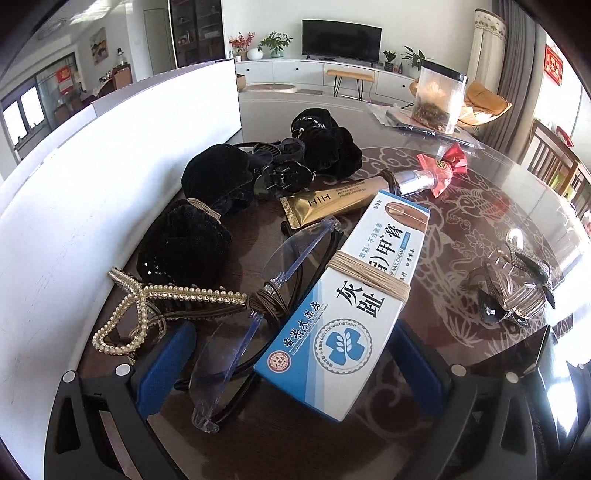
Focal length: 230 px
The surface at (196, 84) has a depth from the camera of 5.7 inches.
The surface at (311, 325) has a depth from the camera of 3.4 inches.
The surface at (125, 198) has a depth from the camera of 4.7 inches.
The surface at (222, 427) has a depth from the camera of 3.2 inches.
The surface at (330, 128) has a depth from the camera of 6.5 inches.
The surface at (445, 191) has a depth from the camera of 7.2 inches.
